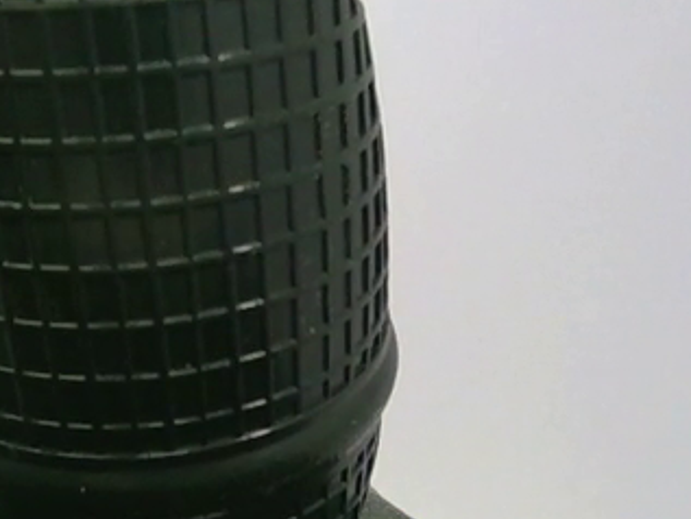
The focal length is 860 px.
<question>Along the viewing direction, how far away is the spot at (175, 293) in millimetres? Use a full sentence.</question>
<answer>Measured from the camera, the spot at (175, 293) is 69 millimetres away.</answer>
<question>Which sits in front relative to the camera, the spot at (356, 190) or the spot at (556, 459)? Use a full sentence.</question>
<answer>Between the spot at (356, 190) and the spot at (556, 459), the one that comes first in depth is the spot at (356, 190).</answer>
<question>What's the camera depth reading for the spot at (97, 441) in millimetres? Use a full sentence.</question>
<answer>The z-distance from the camera to the spot at (97, 441) is 72 millimetres.</answer>
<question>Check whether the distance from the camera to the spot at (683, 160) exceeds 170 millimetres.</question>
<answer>yes</answer>
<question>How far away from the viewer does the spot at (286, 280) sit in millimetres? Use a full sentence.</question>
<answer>Seen from the camera, the spot at (286, 280) lies at a depth of 75 millimetres.</answer>
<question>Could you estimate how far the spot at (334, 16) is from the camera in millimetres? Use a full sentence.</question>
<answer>In camera coordinates, the spot at (334, 16) has a depth of 73 millimetres.</answer>
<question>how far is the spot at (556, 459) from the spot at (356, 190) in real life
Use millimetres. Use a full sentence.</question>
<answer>The spot at (356, 190) and the spot at (556, 459) sit about 409 millimetres from each other.</answer>
